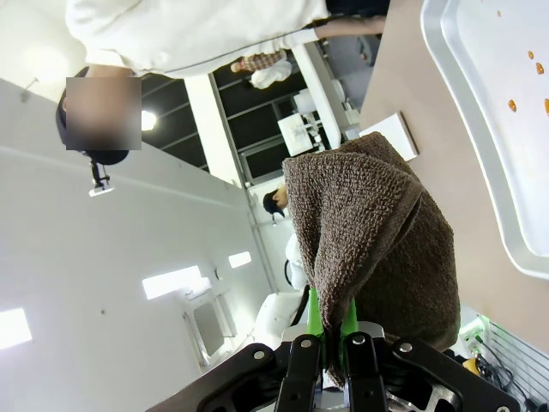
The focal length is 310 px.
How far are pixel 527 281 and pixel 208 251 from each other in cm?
363.1

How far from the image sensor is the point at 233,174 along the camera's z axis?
18.576 feet

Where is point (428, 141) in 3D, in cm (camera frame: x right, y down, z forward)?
(30.2, -14.1, 53.4)

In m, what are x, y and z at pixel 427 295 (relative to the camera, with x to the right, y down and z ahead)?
(0.080, 0.041, 0.142)

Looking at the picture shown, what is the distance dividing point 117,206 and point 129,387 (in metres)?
1.441

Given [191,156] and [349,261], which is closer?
[349,261]

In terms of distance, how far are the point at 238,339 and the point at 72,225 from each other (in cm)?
248.3

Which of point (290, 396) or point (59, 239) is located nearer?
point (290, 396)

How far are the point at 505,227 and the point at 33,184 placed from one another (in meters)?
2.198

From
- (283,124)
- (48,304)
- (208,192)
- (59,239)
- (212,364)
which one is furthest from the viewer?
(283,124)

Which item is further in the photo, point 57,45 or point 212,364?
point 212,364

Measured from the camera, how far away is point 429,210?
0.144 metres

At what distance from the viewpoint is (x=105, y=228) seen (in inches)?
85.43

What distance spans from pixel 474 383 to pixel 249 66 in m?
5.636

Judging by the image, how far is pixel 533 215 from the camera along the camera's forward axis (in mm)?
269

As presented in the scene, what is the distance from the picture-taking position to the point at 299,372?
0.283 ft

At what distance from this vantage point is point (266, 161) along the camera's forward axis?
5778mm

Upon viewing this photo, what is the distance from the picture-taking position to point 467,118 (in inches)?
12.91

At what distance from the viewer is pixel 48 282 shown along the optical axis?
58.16 inches

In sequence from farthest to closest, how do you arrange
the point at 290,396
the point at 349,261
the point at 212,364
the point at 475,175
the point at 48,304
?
1. the point at 212,364
2. the point at 48,304
3. the point at 475,175
4. the point at 349,261
5. the point at 290,396

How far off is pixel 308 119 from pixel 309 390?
17.725 feet

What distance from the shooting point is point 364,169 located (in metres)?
0.122

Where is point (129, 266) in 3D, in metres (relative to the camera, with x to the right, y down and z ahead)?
(-1.113, 0.406, 2.299)
